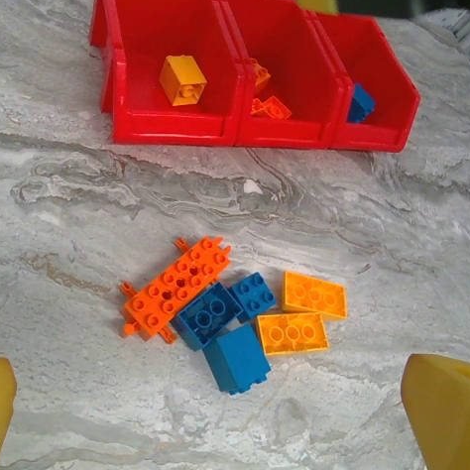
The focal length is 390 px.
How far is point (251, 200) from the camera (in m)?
0.397
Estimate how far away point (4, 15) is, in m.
0.387
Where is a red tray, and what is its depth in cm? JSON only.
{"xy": [138, 29], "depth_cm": 42.9}
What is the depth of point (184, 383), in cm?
29.4
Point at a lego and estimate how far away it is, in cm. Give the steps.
Position in the image: (234, 355)
Endpoints: (225, 333), (249, 388)
Size in the image = sqrt((249 - 225)^2 + (388 - 333)^2) = 60 px
Real size: about 4.3 cm
Distance from the camera = focal length * real size / size in the image = 390 * 4.3 / 60 = 27.9 cm
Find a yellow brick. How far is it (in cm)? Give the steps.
Position in the image: (181, 78)
Endpoints: (170, 55), (193, 103)
Size in the image = sqrt((193 - 170)^2 + (103 - 55)^2) = 53 px
Real size: about 5.3 cm
Distance from the camera = focal length * real size / size in the image = 390 * 5.3 / 53 = 39.0 cm
